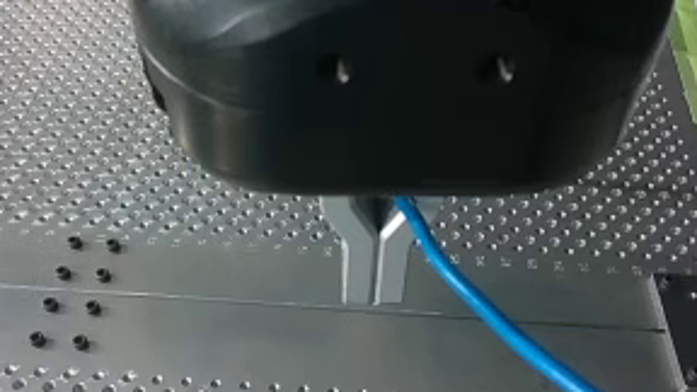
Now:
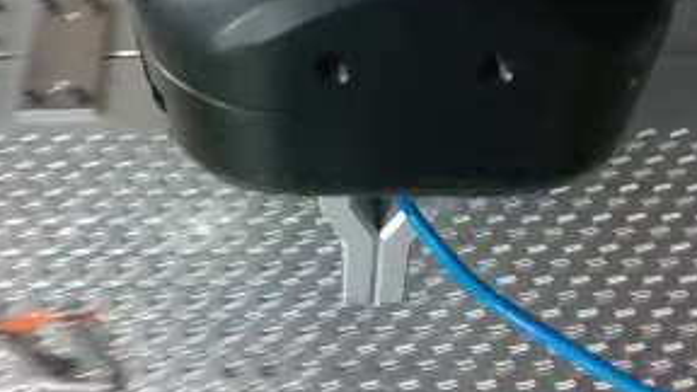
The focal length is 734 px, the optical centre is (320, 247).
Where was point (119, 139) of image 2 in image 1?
out of view
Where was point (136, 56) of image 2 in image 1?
out of view
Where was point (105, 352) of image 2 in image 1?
out of view
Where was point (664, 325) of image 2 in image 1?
out of view
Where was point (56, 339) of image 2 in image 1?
out of view
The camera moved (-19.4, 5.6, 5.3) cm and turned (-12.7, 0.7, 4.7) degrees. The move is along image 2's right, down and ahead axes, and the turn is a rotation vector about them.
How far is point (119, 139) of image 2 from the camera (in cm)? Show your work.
Same point in image 1: out of view, so can't triangulate
Estimated depth ≈ 45.5 cm
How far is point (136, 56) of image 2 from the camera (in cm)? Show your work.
Same point in image 1: out of view, so can't triangulate
Estimated depth ≈ 48.5 cm
